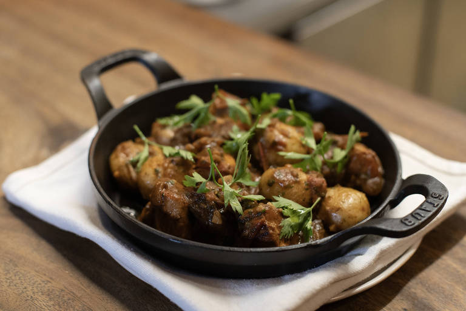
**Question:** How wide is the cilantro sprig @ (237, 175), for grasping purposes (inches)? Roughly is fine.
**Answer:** 2 inches

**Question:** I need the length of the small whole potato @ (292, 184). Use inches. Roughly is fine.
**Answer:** 2 inches

